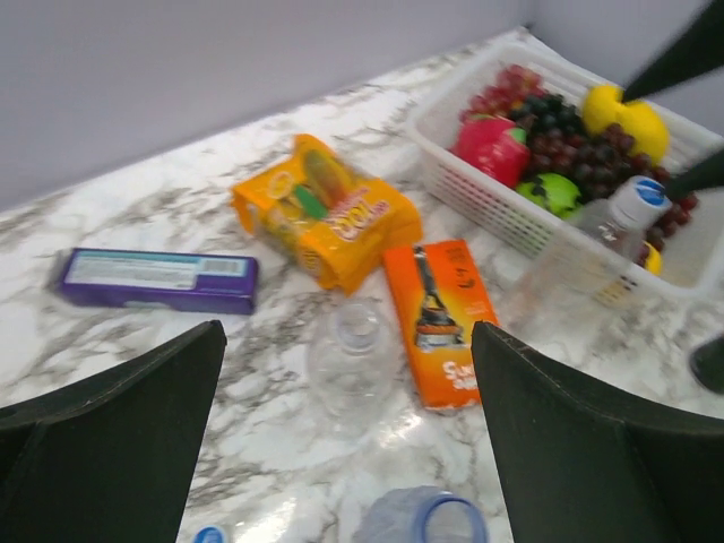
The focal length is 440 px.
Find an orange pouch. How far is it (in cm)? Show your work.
Position in the image: (436, 283)
Opposite edges: (403, 334), (492, 310)
Size in the image = √((492 - 403)² + (334 - 310)²) = 92 px
Actual size ≈ 9.9 cm
Distance = focal length × actual size / size in the image = 440 × 9.9 / 92 = 47.3 cm
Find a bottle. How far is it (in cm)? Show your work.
Position in the image: (584, 257)
Opposite edges: (559, 231), (608, 284)
Size in the image = √((608 - 559)² + (284 - 231)²) = 72 px
Actual size ≈ 5.8 cm
Distance = focal length × actual size / size in the image = 440 × 5.8 / 72 = 35.4 cm
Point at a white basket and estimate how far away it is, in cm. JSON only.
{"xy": [695, 251], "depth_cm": 46.1}
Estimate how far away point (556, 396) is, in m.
0.09
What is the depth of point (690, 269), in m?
0.44
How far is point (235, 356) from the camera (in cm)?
44.1
